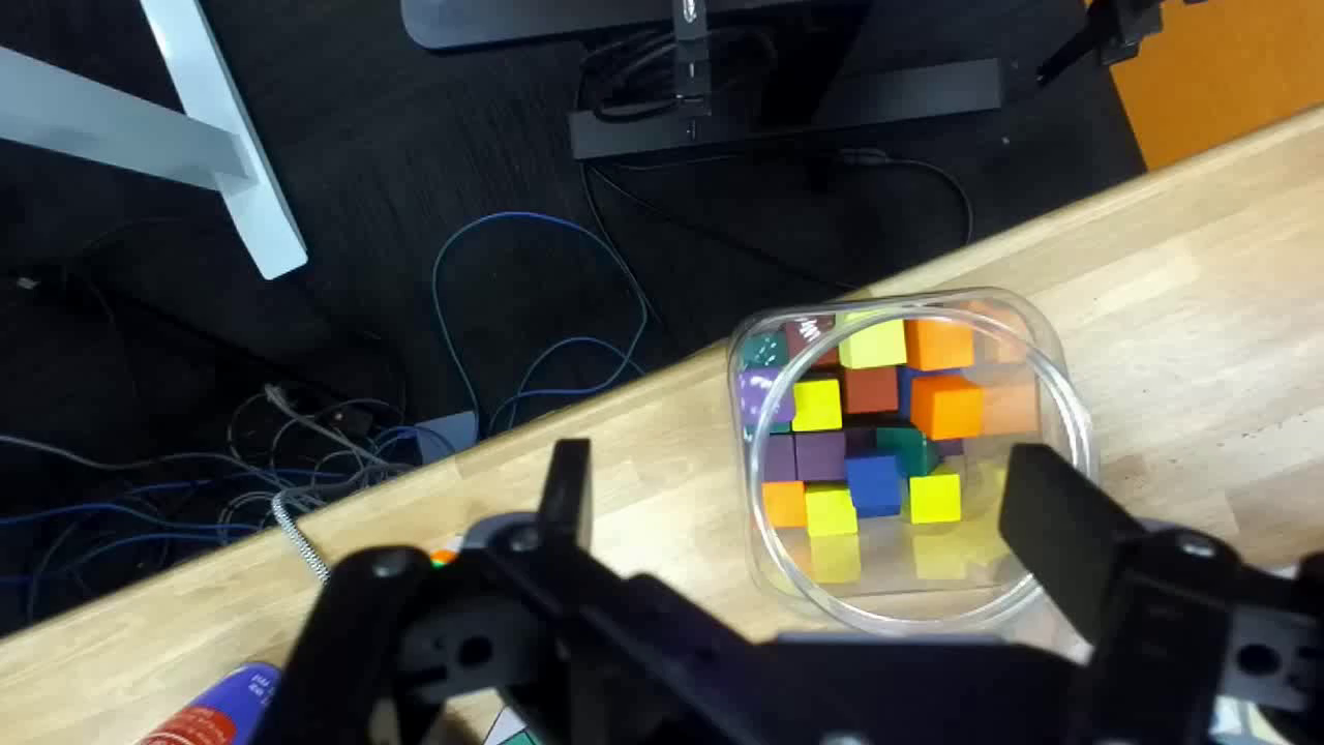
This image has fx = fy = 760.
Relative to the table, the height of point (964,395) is 0.073 metres.
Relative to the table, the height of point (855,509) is 0.058 metres.
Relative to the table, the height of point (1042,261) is 0.000 metres.
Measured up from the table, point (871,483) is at 0.069 metres.
